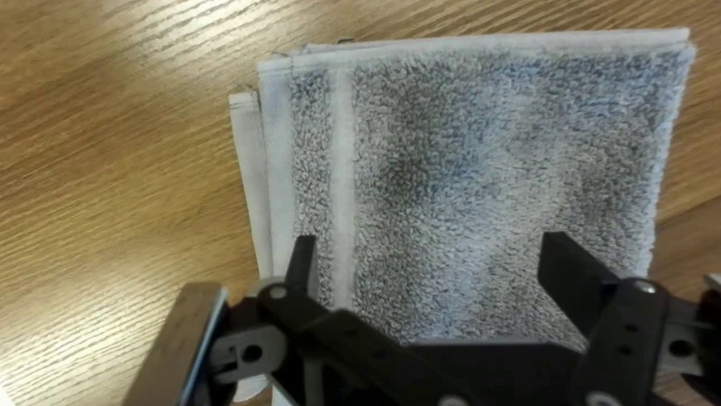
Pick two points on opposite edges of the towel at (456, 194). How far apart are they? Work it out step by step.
Actual size ≈ 17.6 cm
Opposite edges: (268, 200), (658, 188)
Apparent size = √((658 - 268)² + (200 - 188)²) = 390 px
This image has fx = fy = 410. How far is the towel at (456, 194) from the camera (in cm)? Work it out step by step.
Distance = focal length × actual size / apparent size = 410 × 17.6 / 390 = 18.5 cm
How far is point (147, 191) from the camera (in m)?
0.196
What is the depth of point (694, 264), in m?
0.198
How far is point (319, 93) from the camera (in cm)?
17.8
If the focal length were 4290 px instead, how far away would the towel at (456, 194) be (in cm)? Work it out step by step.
Distance = focal length × actual size / apparent size = 4290 × 17.6 / 390 = 193.6 cm
